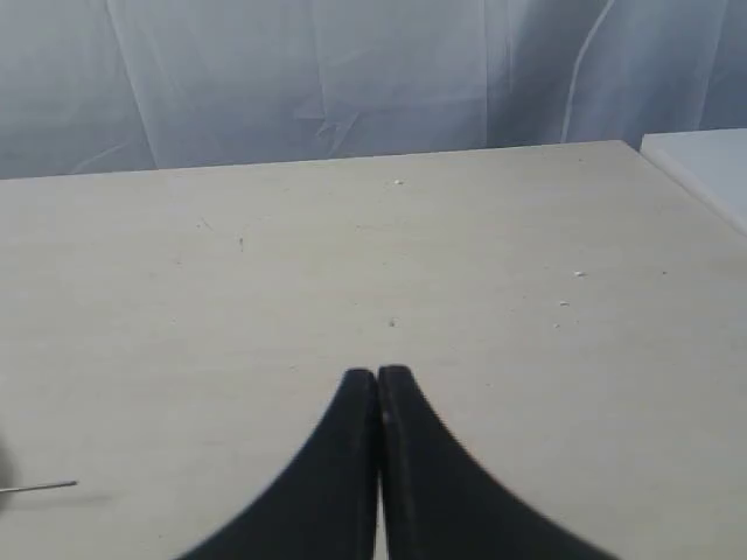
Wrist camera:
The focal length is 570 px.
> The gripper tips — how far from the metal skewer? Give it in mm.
279
